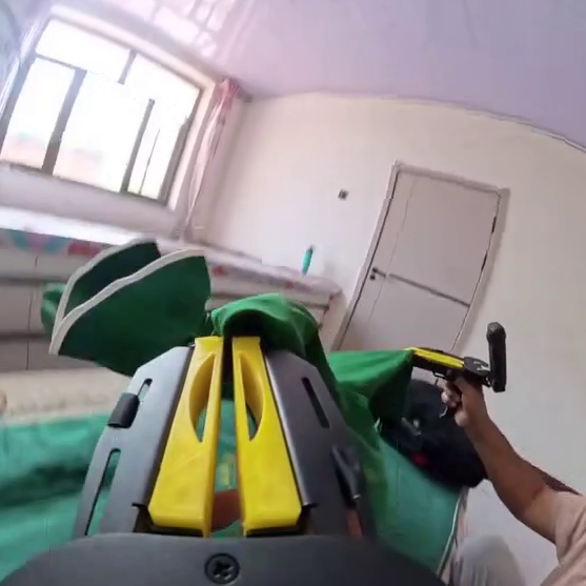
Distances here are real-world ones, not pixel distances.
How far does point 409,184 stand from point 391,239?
88.5cm

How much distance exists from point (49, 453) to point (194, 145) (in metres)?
5.606

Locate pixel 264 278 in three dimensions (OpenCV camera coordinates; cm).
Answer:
(-29.8, -16.2, 317.2)

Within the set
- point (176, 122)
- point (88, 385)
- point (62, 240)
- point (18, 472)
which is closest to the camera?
point (18, 472)

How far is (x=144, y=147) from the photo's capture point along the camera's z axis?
4430 mm

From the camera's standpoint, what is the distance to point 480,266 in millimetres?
3741

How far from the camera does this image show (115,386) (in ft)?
3.550

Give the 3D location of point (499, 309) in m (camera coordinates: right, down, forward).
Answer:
(2.798, 0.111, 3.561)

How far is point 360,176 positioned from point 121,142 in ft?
12.633

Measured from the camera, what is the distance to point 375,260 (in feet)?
14.446

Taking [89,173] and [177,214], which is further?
[177,214]

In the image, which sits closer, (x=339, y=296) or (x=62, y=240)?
(x=62, y=240)

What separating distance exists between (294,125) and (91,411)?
564.7 cm

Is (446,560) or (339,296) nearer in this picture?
(446,560)

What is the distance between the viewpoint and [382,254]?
14.312ft

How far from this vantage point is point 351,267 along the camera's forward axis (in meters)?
4.579

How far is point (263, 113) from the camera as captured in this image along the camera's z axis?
5.477m

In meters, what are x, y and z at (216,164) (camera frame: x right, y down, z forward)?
(-1.407, -2.574, 5.506)

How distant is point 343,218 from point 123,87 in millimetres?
4110

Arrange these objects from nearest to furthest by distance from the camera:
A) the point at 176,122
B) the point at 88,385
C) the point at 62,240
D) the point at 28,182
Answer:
the point at 88,385 → the point at 62,240 → the point at 28,182 → the point at 176,122

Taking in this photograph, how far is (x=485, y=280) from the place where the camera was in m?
3.689

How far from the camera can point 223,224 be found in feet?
18.570

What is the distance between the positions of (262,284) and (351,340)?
6.474 ft
